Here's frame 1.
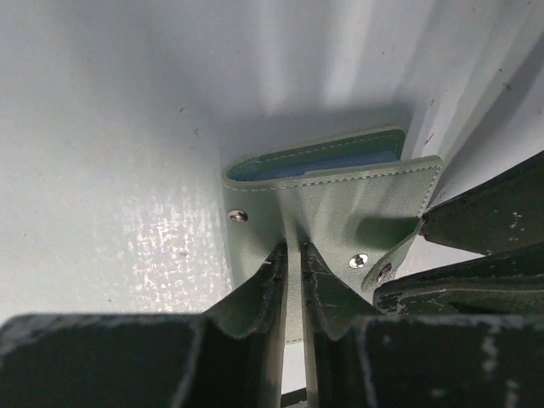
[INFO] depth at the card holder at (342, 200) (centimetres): 13.2
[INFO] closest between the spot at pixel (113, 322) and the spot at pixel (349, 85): spot at pixel (113, 322)
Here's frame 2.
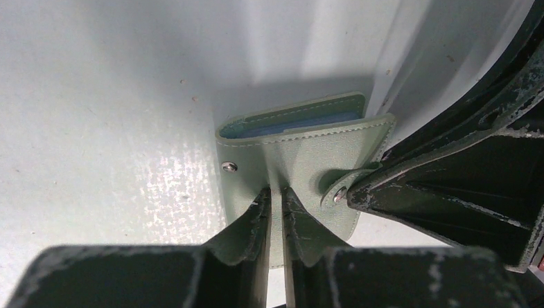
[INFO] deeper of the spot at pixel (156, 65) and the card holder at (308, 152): card holder at (308, 152)
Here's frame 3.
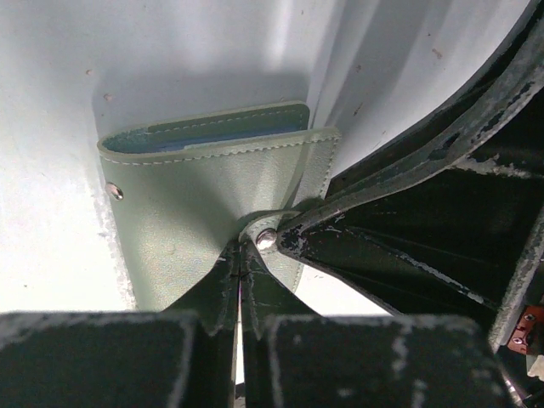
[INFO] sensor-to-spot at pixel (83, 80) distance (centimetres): 9.8
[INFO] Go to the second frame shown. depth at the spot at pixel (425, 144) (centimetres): 13.0
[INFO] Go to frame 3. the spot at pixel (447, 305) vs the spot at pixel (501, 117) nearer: spot at pixel (501, 117)
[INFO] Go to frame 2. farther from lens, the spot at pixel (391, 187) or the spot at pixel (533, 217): spot at pixel (391, 187)
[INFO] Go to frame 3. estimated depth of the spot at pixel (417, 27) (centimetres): 13.6
